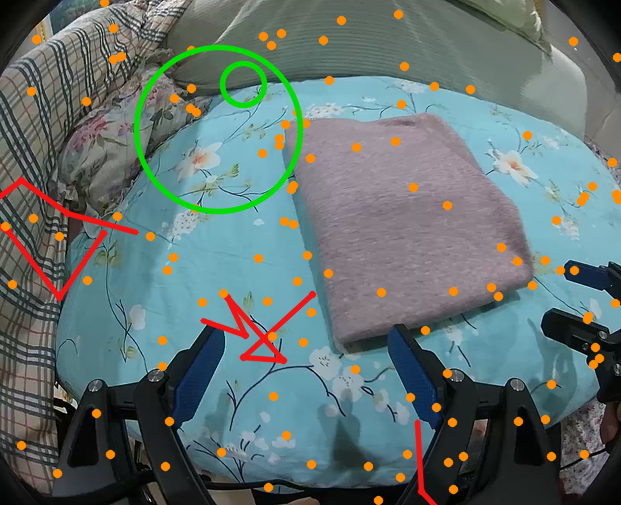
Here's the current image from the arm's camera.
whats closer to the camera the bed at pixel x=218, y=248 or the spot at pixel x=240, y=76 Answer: The bed at pixel x=218, y=248.
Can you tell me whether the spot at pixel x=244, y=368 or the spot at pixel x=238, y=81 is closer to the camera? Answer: The spot at pixel x=244, y=368.
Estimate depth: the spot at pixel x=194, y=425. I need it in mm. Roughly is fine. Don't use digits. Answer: One hundred sixty-seven millimetres.
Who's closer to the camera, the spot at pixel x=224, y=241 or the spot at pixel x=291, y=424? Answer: The spot at pixel x=291, y=424.
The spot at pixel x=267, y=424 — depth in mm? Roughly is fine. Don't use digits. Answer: One hundred sixty-seven millimetres.
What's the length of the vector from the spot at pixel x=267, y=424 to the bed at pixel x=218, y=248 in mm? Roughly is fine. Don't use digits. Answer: Two hundred two millimetres.
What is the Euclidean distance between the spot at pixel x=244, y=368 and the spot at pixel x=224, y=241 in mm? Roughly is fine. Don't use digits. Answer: One hundred fifty-five millimetres.
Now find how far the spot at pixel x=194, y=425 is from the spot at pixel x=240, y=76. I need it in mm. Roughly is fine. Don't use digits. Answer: Seven hundred thirty-two millimetres.
